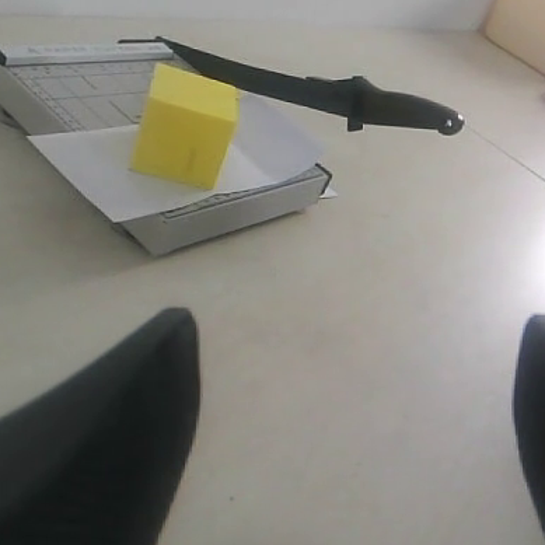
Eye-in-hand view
Is the breadth of the bright yellow matte cube smaller than 6 inches?
yes
Looking at this photo, what's the depth of the bright yellow matte cube? I need it in inches. Digits only.
18.3
